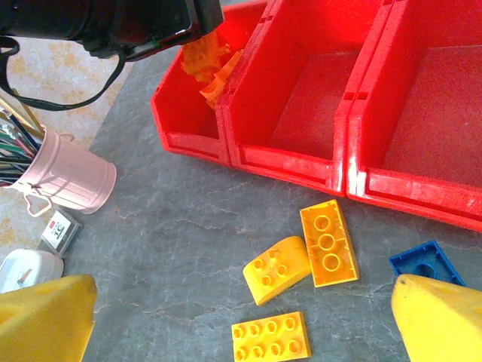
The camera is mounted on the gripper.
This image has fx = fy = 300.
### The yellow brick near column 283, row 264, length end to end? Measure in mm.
At its longest, the yellow brick near column 283, row 264 measures roughly 58 mm.

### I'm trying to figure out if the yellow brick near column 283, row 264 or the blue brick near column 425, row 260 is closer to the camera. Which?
Between the blue brick near column 425, row 260 and the yellow brick near column 283, row 264, the nearer to the camera turns out to be the blue brick.

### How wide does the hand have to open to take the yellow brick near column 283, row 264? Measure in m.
The width of the yellow brick near column 283, row 264 is 0.034 m.

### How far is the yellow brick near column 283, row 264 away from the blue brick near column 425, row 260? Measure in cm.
The distance from the yellow brick near column 283, row 264 to the blue brick near column 425, row 260 is 10.3 cm.

